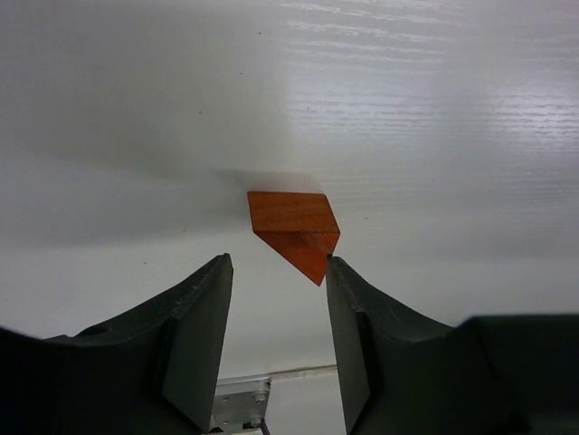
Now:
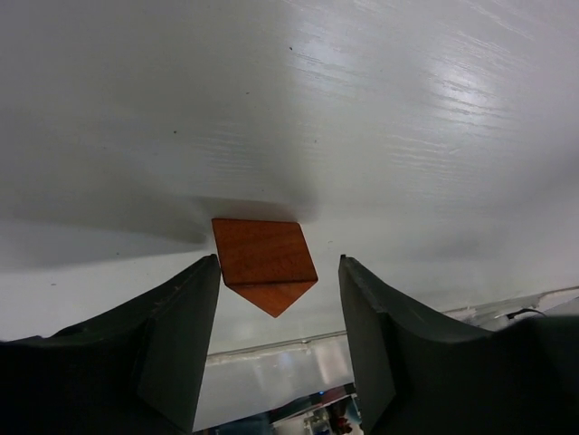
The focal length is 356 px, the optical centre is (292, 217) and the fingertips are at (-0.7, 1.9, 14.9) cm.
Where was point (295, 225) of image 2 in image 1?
[321, 195]
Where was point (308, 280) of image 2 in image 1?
[329, 232]
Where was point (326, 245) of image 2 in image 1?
[362, 221]
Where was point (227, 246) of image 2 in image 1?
[258, 207]
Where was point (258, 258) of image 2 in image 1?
[284, 216]
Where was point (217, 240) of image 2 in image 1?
[250, 205]
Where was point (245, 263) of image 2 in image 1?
[272, 219]
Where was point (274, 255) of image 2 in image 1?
[299, 214]
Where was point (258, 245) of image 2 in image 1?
[285, 208]
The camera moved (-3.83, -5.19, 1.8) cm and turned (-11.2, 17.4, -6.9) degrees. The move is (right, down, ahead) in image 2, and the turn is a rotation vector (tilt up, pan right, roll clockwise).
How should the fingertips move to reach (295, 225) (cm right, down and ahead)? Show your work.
Same point in image 1: (321, 195)
Lens distortion: small
Without the rotation = (321, 195) rotated by (11.2, -17.4, 6.9) degrees = (218, 119)
Parallax in y = 119 − 225 = -106 px
Pixels from centre = 119 − 217 = -98 px
Depth = (focal length × move down − pixels from centre × move ahead) / parallax = (356 × (-5.19) − (-98) × 1.8) / (-106) = (-1847.64 − (-176.4)) / (-106) = -1671.24 / (-106) = 15.8 cm
Right of the camera = (x − centre x) × depth / focal length = (295 − 292) × 15.8 / 356 = 0.1 cm
Down from the camera = (y − centre y) × depth / focal length = (225 − 217) × 15.8 / 356 = 0.4 cm
Offset = (right, down, depth) − fingertips = (0.1, 0.4, 15.8) − (-0.7, 1.9, 14.9) = (0.8, -1.5, 0.9) cm
Between the fingers? no
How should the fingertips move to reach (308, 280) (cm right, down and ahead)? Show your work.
Same point in image 1: (329, 232)
Lens distortion: small
Without the rotation = (329, 232) rotated by (11.2, -17.4, 6.9) degrees = (222, 159)
Parallax in y = 159 − 280 = -121 px
Pixels from centre = 159 − 217 = -58 px
Depth = (focal length × move down − pixels from centre × move ahead) / parallax = (356 × (-5.19) − (-58) × 1.8) / (-121) = (-1847.64 − (-104.4)) / (-121) = -1743.24 / (-121) = 14.4 cm
Right of the camera = (x − centre x) × depth / focal length = (308 − 292) × 14.4 / 356 = 0.6 cm
Down from the camera = (y − centre y) × depth / focal length = (280 − 217) × 14.4 / 356 = 2.5 cm
Offset = (right, down, depth) − fingertips = (0.6, 2.5, 14.4) − (-0.7, 1.9, 14.9) = (1.3, 0.6, -0.5) cm
Between the fingers? yes
